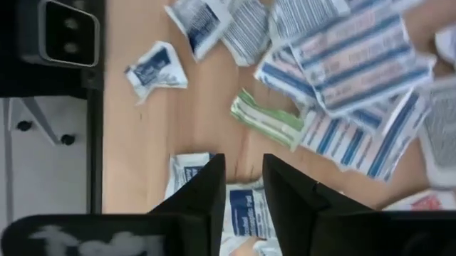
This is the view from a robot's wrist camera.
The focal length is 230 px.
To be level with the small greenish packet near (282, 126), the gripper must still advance 0.05 metres.
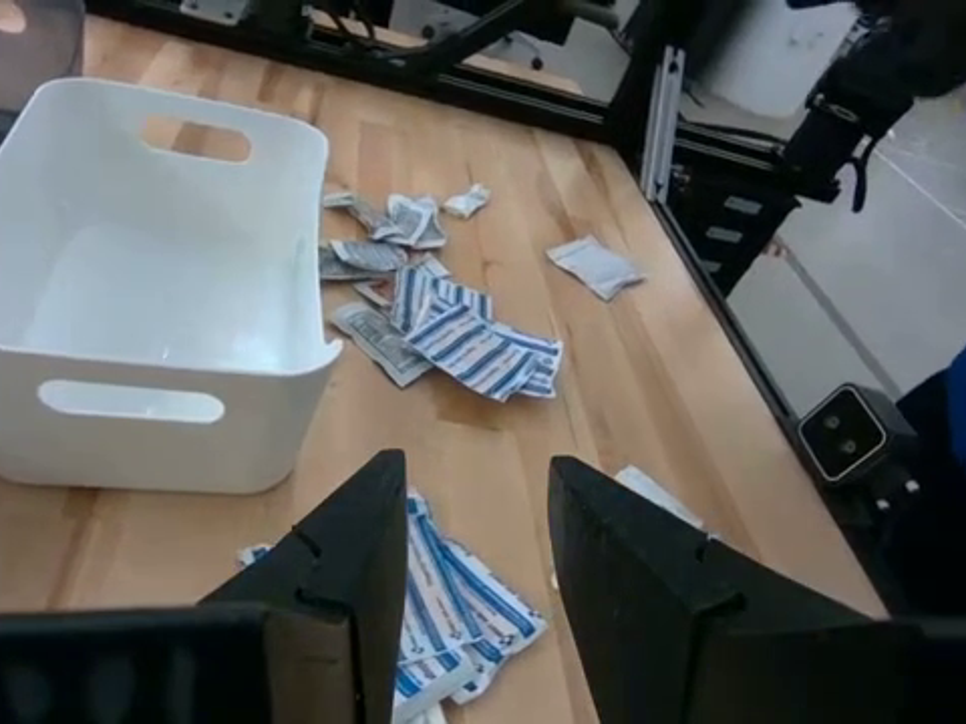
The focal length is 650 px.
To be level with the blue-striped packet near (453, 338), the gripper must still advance 0.25 metres.
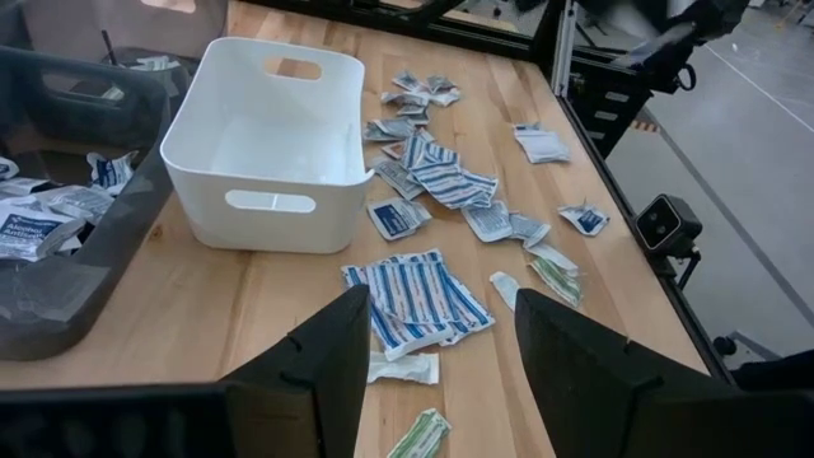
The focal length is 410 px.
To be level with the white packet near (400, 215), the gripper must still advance 0.26 metres.
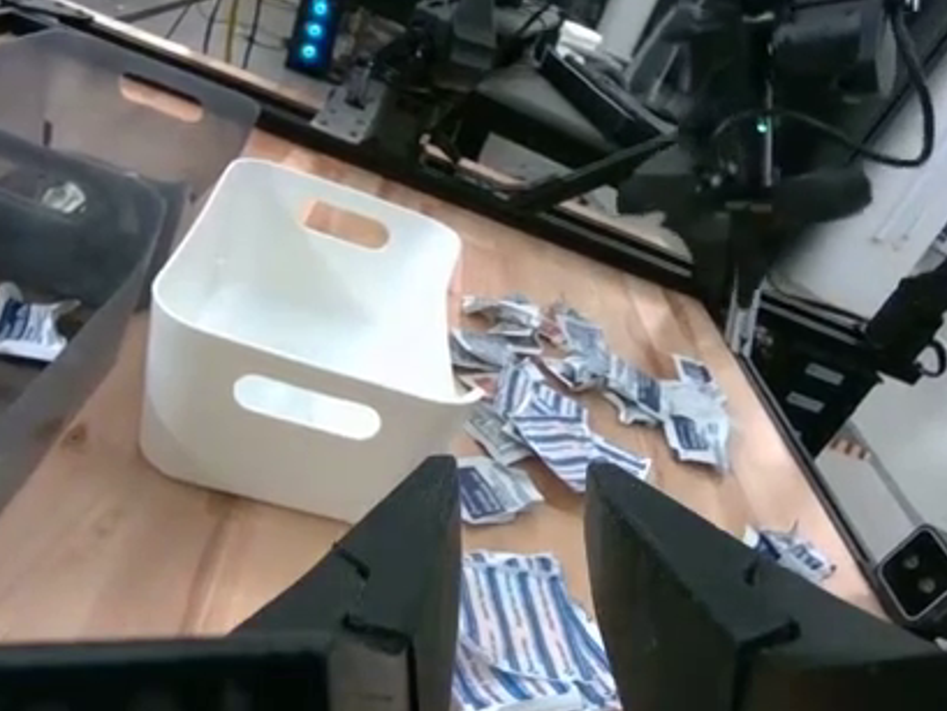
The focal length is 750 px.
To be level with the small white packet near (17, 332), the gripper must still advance 0.22 metres.
